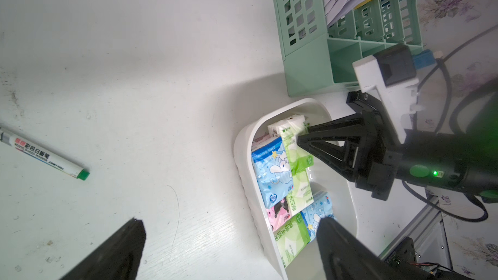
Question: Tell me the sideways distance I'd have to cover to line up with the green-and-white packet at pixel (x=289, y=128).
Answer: Roughly 3.1 inches right.

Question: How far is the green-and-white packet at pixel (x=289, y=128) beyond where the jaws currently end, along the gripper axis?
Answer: 6.3 inches.

